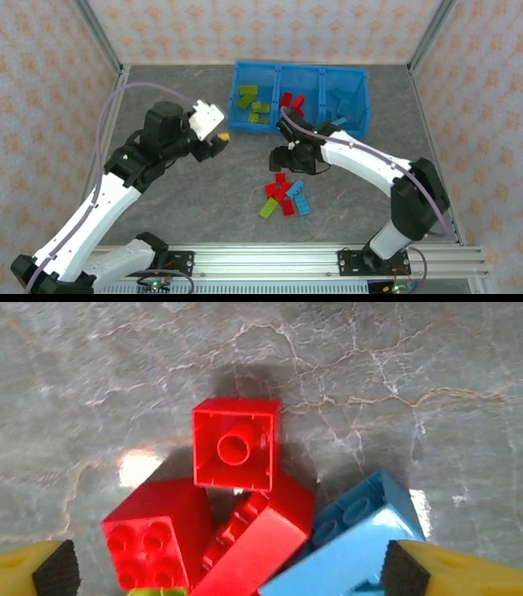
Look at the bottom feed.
To center on the light blue brick at x=350, y=550, the arm must translate right.
The Euclidean distance from the gripper fingertips to the upturned red brick at x=235, y=443 is 7.3 centimetres.
Along the gripper's pointing direction, the light blue brick at x=350, y=550 lies ahead of the fingertips by 4.1 centimetres.
